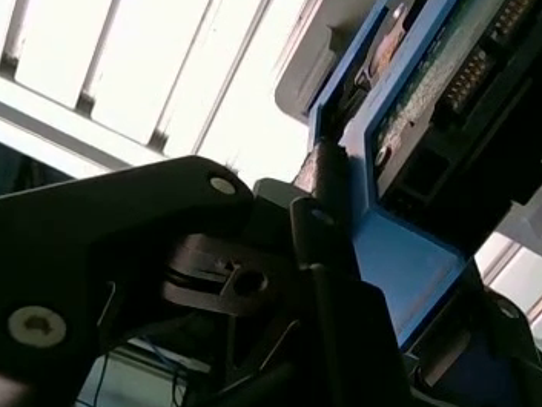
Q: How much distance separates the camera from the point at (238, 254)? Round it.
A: 11cm
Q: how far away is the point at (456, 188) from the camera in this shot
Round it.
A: 13cm
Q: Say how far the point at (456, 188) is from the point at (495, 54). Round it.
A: 3cm
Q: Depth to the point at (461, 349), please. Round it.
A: 12cm
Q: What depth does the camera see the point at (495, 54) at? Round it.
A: 12cm
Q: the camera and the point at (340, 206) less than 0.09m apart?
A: No
